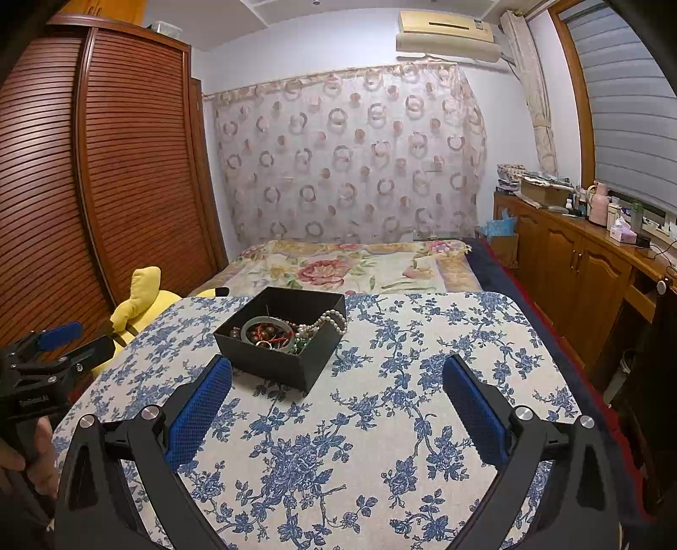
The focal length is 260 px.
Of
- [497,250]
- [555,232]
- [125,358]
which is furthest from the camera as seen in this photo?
[497,250]

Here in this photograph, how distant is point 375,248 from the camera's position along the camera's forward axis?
1443 millimetres

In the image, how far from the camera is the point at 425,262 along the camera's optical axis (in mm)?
1225

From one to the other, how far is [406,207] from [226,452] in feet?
7.029

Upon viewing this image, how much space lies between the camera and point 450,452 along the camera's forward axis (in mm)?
183

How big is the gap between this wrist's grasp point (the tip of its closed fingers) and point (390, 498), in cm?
14.4

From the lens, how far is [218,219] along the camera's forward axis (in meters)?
2.158

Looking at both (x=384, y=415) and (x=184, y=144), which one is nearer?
(x=384, y=415)

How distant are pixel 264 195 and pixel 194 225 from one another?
1.049 m

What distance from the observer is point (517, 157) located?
5.468ft

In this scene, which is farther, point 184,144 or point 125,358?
point 184,144

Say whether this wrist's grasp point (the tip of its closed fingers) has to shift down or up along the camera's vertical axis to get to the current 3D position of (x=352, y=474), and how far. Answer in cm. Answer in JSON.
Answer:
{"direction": "down", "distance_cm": 12.6}

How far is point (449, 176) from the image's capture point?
1.859 metres

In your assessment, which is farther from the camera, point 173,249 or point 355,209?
point 355,209

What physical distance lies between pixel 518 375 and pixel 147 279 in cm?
87.6

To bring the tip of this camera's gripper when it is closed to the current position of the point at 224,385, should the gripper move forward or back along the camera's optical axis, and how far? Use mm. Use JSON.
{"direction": "back", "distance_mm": 34}

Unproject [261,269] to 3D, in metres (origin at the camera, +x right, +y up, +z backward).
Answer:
(-0.387, 0.083, -1.300)

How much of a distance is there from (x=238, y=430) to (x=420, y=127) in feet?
7.227

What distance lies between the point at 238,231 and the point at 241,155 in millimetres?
723

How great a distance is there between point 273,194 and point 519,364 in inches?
87.83

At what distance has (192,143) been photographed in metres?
1.101

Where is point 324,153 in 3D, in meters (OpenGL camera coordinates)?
(-0.105, 1.082, -1.944)

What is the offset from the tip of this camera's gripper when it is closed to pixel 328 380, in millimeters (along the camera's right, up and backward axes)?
(-11, -74, -158)

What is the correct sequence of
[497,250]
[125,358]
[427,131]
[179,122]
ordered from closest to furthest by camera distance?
[125,358]
[179,122]
[497,250]
[427,131]

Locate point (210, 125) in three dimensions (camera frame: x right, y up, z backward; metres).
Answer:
(-1.178, 1.480, -1.876)

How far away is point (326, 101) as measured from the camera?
1.738 meters

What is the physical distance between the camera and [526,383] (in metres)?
0.226
